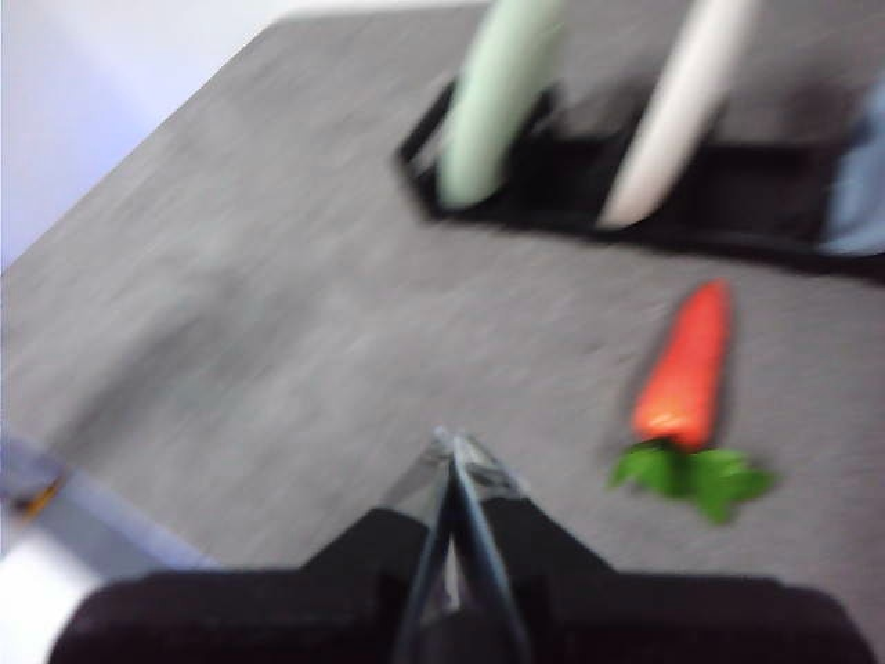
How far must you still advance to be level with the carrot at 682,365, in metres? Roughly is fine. 0.23 meters
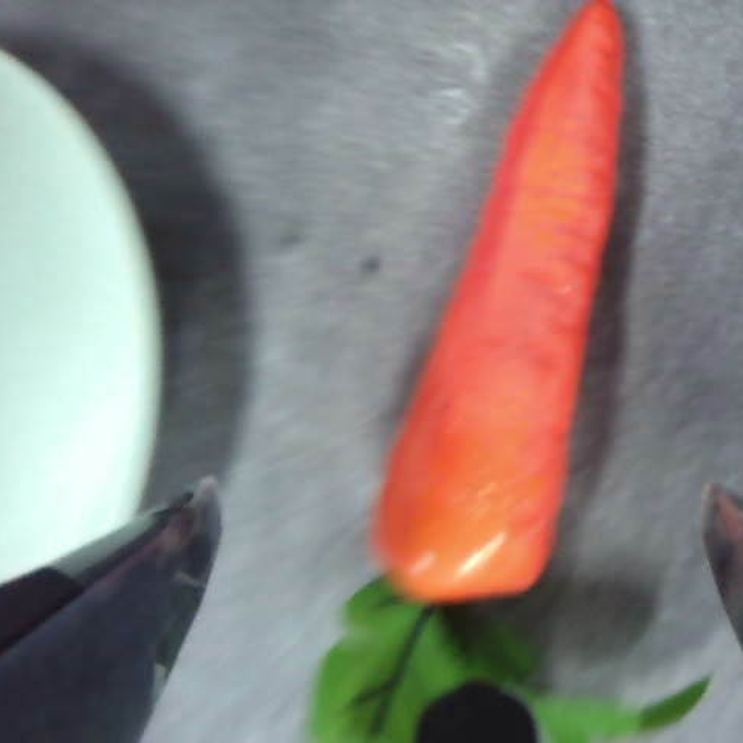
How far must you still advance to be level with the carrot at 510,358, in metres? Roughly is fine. 0.02 meters
